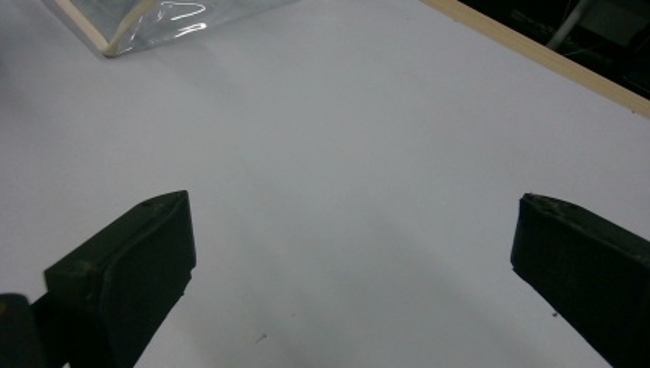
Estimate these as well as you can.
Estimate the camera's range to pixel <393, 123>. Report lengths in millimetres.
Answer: Depth: 270 mm.
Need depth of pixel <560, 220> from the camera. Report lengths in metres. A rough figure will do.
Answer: That's 0.07 m.
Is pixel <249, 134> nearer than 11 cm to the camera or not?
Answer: No.
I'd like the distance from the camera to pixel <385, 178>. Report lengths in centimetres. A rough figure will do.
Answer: About 24 cm from the camera.
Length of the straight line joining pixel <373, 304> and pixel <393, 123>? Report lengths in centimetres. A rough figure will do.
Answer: Approximately 15 cm.
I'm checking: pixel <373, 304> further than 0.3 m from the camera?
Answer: No.
